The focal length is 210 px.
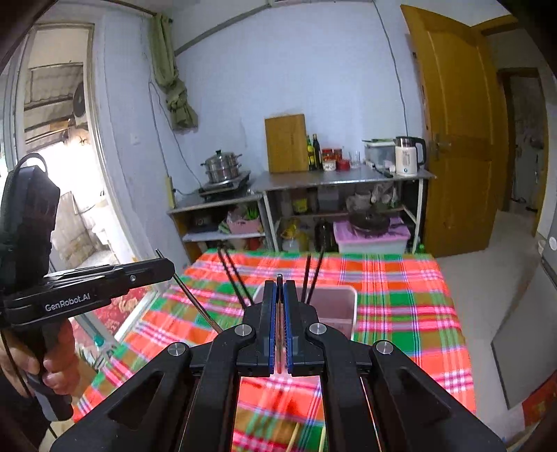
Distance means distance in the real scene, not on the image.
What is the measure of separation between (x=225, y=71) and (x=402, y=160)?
4.842 ft

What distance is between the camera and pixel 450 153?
100.9 cm

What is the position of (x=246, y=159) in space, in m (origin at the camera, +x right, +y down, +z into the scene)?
(-0.247, -0.610, 1.674)

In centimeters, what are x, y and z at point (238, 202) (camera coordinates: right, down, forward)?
(-23.7, -19.4, 131.0)

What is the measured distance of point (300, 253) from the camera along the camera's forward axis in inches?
25.30

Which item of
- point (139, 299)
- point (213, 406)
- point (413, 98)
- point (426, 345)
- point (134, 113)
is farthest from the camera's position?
point (139, 299)

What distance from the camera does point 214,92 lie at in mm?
1426

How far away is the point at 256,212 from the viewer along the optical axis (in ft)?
4.640

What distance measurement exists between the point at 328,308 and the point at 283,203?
4.453ft

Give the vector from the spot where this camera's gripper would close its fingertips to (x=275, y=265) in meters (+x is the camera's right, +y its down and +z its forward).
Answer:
(-0.006, 0.055, 0.487)

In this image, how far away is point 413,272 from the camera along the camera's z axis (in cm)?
46.3

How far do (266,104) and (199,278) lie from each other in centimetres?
140.9

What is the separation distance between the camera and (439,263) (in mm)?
1327

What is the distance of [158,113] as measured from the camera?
1233mm

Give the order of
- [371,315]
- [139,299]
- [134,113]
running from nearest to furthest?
[371,315], [134,113], [139,299]

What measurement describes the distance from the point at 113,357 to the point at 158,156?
135.9 cm

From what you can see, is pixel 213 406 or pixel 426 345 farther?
pixel 426 345

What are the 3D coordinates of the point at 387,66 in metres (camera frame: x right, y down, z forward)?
(0.839, -1.272, 1.087)

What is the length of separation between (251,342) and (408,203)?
1.660 metres

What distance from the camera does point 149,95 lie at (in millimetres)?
1114

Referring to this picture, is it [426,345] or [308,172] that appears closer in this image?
[426,345]

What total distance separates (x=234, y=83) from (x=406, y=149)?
4.435 ft

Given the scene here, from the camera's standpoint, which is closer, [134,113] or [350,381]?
[350,381]

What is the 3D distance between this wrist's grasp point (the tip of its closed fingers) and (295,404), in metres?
0.267

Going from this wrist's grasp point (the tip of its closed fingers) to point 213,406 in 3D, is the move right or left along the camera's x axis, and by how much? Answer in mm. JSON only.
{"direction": "left", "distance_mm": 19}

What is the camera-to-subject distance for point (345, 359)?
61mm

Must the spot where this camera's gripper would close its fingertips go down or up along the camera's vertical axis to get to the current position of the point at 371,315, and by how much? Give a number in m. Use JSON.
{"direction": "down", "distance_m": 0.125}
